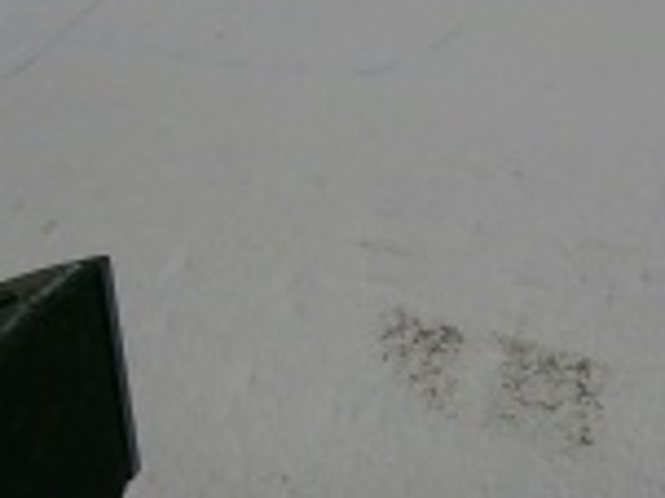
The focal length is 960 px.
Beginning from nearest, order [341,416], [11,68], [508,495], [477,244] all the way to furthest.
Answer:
[508,495]
[341,416]
[477,244]
[11,68]

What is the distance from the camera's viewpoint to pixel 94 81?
11.98 inches

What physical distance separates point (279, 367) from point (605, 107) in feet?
0.371

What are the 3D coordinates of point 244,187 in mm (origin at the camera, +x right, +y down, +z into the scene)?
(-22, -16, 255)

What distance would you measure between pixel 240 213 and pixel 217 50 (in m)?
0.078

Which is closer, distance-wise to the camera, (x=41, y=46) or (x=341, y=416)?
(x=341, y=416)

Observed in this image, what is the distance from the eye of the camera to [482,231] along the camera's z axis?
0.743 feet

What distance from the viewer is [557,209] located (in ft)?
0.745

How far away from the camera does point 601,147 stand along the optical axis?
23.9 centimetres

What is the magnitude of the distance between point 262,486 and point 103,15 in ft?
0.653

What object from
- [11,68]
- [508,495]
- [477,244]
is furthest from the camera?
[11,68]

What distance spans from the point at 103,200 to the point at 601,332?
0.136 m

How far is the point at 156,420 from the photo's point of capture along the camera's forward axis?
207 millimetres

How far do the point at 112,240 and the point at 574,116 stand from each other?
12.3 cm

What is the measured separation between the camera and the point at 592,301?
204 millimetres

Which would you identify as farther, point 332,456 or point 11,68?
point 11,68

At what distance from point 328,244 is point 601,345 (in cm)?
7.2

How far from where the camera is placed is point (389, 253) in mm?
228

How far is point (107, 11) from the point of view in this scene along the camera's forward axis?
334mm

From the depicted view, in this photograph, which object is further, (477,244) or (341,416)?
(477,244)

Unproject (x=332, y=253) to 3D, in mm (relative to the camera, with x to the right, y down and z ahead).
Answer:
(1, 1, 232)

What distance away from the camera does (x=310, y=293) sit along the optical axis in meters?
0.224

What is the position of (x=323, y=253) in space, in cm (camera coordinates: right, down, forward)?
(-0.1, 0.1, 23.2)
